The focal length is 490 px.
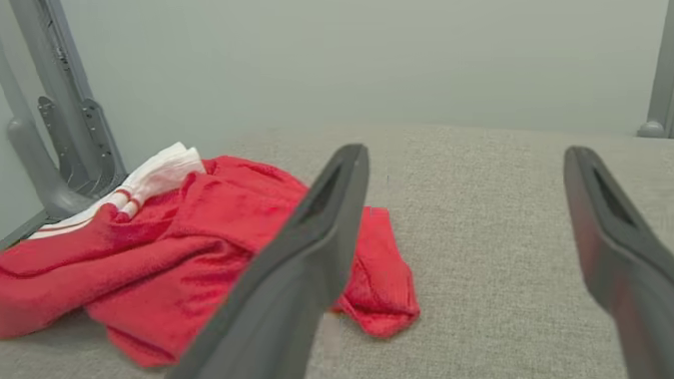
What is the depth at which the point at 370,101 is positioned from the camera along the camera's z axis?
2.649 ft

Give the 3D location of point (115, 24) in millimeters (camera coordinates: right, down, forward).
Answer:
(-370, -284, 895)

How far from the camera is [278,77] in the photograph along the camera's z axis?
843 millimetres

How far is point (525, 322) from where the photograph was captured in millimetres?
253

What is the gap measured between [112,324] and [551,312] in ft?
0.748

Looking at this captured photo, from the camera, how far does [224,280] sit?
10.95 inches

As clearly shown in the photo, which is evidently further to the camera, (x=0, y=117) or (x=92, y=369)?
(x=0, y=117)

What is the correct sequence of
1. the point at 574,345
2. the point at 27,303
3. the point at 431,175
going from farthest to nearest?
the point at 431,175, the point at 27,303, the point at 574,345

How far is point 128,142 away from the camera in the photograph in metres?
1.038

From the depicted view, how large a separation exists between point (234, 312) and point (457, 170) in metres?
0.339

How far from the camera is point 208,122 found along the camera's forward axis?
948 millimetres

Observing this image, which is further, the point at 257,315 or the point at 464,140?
the point at 464,140

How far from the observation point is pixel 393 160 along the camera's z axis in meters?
0.420

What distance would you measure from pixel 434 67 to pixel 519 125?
0.167m

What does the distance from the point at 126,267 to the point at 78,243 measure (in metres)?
0.050

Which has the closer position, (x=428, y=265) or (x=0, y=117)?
(x=428, y=265)

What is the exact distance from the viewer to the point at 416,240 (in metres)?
0.323

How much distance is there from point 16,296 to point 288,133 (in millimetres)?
259

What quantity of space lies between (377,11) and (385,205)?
45.5cm

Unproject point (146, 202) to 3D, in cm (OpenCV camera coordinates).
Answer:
(-11.5, 0.7, 33.7)

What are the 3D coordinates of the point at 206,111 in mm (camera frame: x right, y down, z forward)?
(-228, -144, 934)

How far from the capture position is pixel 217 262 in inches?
10.89

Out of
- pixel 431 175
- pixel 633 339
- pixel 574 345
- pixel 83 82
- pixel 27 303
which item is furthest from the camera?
pixel 83 82
